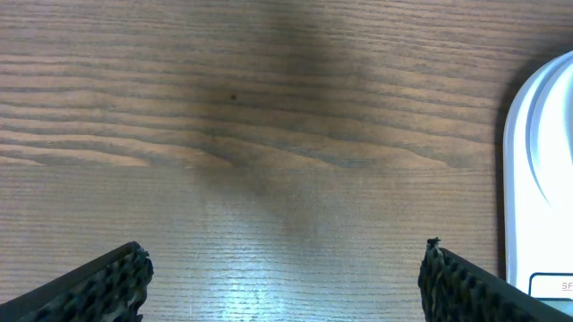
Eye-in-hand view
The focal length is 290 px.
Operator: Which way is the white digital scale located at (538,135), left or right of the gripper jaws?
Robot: The white digital scale located at (538,135) is positioned to the gripper's right.
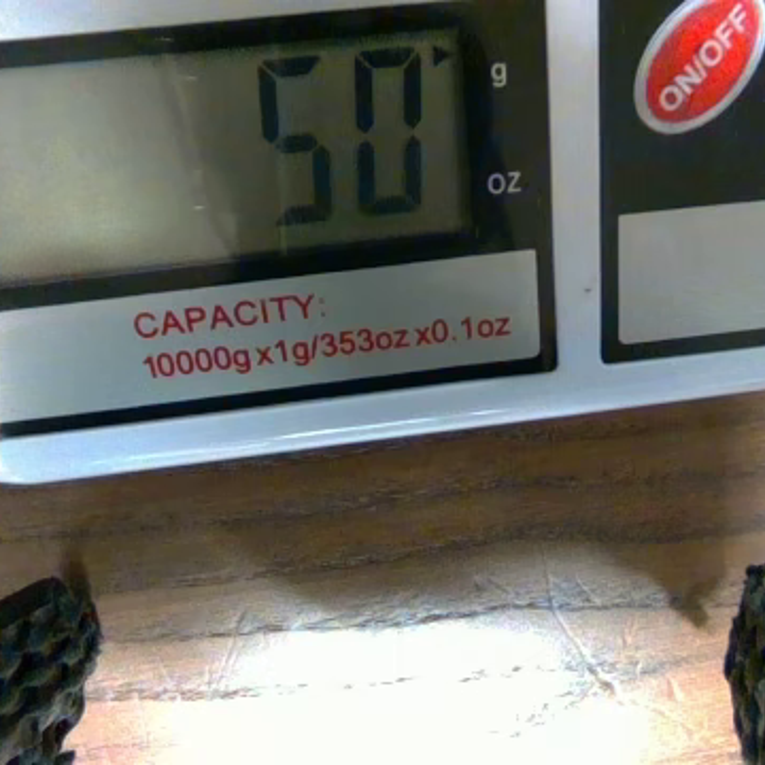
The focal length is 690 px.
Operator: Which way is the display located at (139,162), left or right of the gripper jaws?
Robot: The display located at (139,162) is positioned to the gripper's left.
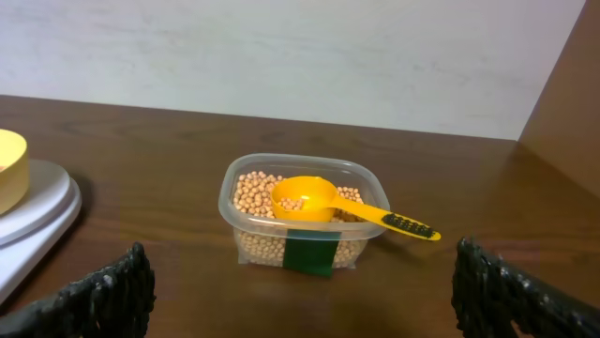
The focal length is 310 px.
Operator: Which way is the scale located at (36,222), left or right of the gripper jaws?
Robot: The scale located at (36,222) is positioned to the gripper's left.
